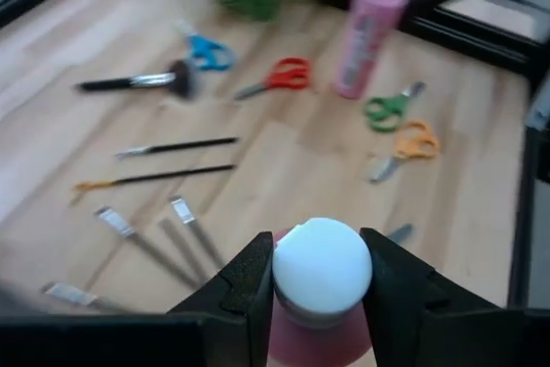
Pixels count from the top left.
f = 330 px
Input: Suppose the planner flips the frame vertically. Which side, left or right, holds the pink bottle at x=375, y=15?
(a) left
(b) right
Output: (b)
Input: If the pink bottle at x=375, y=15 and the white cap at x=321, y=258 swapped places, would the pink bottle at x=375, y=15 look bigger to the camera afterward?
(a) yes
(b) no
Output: (a)
